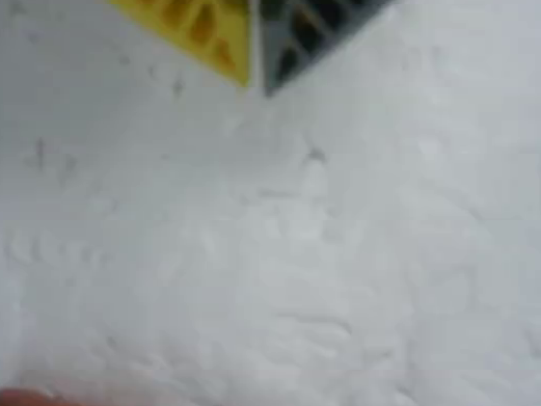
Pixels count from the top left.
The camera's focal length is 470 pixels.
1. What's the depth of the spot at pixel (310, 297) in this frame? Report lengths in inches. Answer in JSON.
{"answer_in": 5.9}
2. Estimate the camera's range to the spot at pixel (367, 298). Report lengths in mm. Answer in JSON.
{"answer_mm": 151}
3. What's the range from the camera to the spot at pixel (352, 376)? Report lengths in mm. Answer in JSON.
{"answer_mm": 146}
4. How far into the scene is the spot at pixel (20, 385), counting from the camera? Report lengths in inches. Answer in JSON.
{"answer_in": 5.6}
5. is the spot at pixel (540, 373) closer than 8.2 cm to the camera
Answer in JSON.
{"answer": false}
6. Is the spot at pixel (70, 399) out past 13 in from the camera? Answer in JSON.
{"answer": false}
